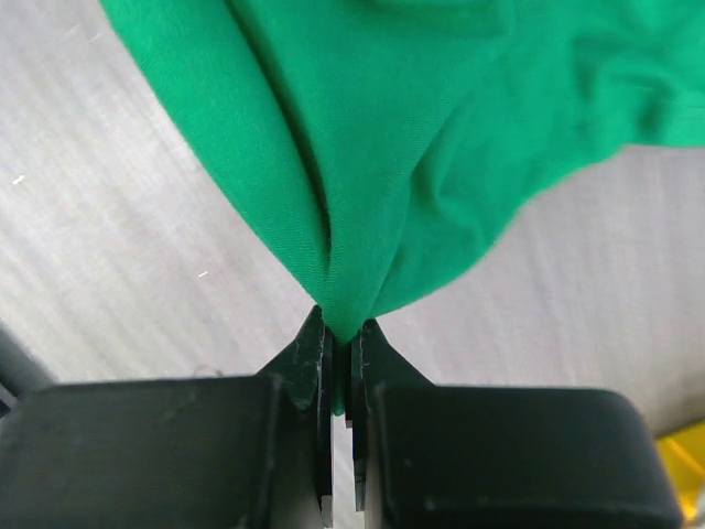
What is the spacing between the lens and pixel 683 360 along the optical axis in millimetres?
308

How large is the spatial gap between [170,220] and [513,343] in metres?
0.219

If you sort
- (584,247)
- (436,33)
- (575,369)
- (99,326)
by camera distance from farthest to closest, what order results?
1. (575,369)
2. (584,247)
3. (99,326)
4. (436,33)

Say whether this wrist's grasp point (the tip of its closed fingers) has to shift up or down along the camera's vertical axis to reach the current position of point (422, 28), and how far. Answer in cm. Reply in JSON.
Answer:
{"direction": "up", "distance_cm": 9.8}

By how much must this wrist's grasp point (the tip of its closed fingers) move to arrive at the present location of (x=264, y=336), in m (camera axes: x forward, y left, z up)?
(0.102, 0.049, -0.024)

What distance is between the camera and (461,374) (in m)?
0.284

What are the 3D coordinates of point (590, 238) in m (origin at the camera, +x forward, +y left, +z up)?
(0.256, -0.141, 0.015)

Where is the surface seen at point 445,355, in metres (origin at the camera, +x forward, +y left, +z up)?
(0.276, -0.058, -0.058)

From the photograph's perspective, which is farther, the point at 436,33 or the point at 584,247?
the point at 584,247

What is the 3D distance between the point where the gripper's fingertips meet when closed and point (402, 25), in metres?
0.100

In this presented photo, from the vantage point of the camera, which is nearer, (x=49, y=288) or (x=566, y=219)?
(x=49, y=288)

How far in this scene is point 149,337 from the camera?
0.241 metres

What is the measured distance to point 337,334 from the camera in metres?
0.116

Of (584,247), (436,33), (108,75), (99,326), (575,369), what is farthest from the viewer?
(575,369)

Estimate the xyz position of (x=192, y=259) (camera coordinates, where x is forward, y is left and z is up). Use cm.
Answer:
(22.6, 8.5, 0.2)

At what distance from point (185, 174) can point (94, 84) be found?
0.173 feet

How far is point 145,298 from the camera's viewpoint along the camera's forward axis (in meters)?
0.231

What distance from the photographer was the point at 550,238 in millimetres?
252

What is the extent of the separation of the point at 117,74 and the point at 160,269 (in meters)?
0.094

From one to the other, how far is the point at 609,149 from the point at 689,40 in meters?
0.057

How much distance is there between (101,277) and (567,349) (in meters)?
0.288

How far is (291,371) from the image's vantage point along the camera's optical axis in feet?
0.284

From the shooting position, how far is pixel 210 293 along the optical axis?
235 millimetres

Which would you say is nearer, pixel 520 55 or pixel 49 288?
pixel 520 55

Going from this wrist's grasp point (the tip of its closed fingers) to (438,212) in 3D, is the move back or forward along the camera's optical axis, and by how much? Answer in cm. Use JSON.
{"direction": "forward", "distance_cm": 6.8}

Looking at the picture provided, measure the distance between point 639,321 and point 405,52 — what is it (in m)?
0.252

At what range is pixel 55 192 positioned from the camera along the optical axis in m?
0.204
